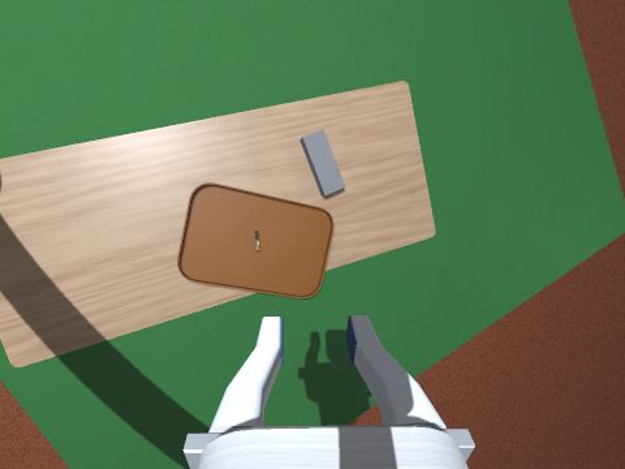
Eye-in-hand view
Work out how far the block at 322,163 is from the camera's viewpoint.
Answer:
approximately 0.437 m
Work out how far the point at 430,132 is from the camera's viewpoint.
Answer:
approximately 0.505 m
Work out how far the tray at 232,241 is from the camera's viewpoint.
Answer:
approximately 0.422 m
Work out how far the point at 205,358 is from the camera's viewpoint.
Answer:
approximately 0.427 m
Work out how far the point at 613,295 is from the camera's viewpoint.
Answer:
approximately 1.873 m
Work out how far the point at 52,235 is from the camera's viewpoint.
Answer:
approximately 0.359 m
